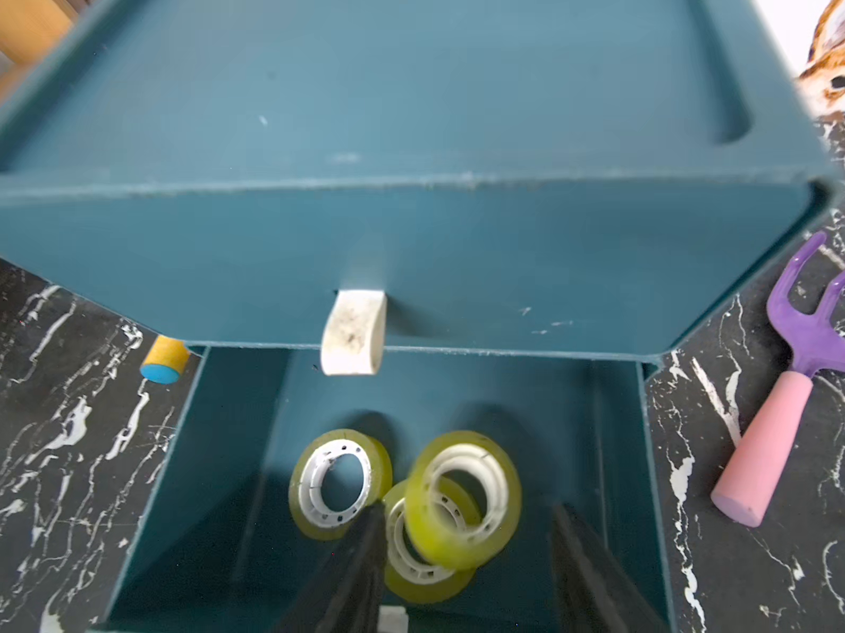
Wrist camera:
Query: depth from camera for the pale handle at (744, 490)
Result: 21.1 cm from the camera.
